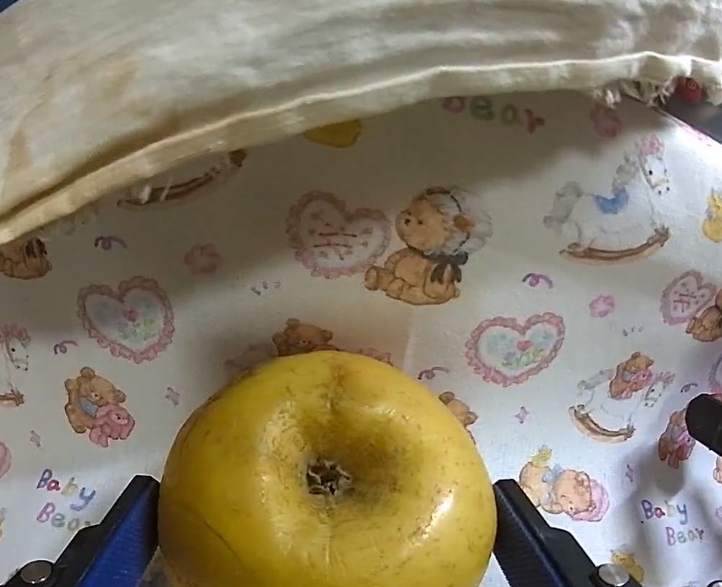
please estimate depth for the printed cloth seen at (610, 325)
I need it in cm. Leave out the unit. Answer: 14.1
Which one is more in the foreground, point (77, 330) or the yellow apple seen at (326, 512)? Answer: yellow apple seen at (326, 512)
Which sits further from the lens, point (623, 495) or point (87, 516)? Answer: point (623, 495)
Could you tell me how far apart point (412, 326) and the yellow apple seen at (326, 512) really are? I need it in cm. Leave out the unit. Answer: 7.1
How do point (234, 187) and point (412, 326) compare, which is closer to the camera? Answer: point (234, 187)
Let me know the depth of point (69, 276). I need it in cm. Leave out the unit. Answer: 12.1
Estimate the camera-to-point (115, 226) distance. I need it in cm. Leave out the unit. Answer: 11.6
